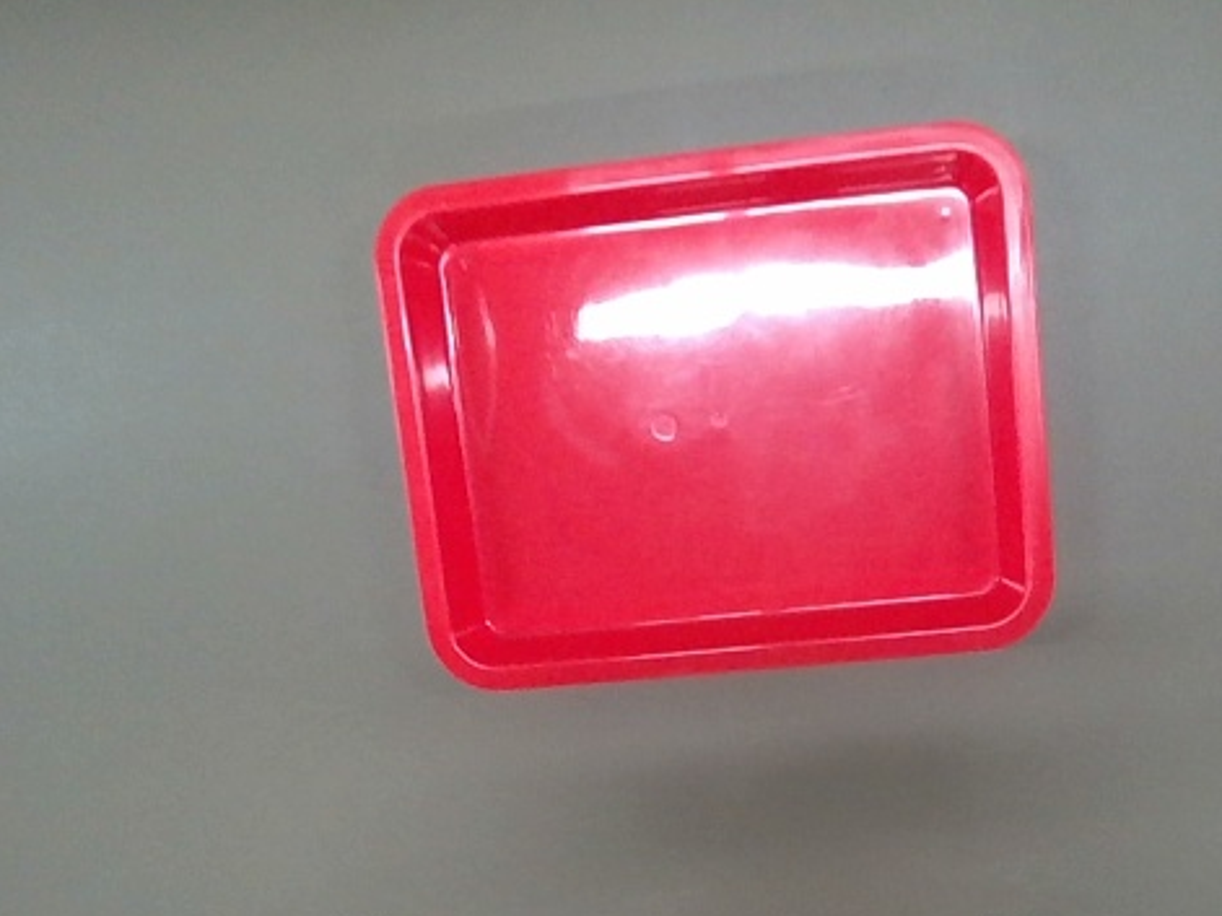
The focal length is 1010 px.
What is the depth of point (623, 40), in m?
0.518
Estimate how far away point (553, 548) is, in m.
0.557
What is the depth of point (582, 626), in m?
0.562
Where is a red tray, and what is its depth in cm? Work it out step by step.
Pixel: (722, 406)
Endpoints: (400, 443), (1041, 379)
Size in the image = sqrt((1041 - 400)^2 + (443 - 379)^2) = 644 px
Real size ≈ 33.1 cm
Distance from the camera = focal length * real size / size in the image = 1010 * 33.1 / 644 = 51.9 cm
